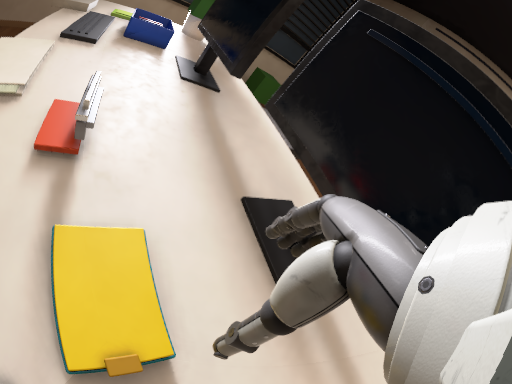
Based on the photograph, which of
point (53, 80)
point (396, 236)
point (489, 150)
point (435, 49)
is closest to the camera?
point (396, 236)

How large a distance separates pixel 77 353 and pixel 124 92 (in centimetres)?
51.9

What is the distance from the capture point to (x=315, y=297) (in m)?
0.070

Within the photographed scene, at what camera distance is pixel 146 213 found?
29.9cm

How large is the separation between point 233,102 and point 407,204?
0.681 m

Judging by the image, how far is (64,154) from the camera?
0.252 m

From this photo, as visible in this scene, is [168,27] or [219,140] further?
[168,27]

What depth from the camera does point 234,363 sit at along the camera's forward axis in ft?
0.754

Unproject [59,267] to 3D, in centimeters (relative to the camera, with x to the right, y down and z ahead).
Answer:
(-19.5, 7.5, 15.0)

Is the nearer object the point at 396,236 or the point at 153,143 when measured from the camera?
the point at 396,236

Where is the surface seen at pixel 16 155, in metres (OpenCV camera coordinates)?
(-0.356, -0.054, 0.187)

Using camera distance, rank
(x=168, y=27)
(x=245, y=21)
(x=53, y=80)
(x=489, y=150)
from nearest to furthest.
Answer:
(x=489, y=150)
(x=53, y=80)
(x=245, y=21)
(x=168, y=27)

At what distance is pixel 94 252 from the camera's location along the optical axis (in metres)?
0.186

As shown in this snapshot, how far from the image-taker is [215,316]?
0.865 feet

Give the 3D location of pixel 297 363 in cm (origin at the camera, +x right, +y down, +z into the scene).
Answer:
(6.6, 27.4, 27.6)

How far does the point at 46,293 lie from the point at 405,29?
64.6 cm

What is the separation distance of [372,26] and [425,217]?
360 millimetres

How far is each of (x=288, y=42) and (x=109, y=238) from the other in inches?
145.23

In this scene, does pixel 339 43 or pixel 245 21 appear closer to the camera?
pixel 339 43

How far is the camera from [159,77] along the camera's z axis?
1.867 ft

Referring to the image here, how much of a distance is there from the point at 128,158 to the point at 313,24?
3705 millimetres

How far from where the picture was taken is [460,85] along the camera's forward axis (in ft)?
0.659

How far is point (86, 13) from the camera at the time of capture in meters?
0.569
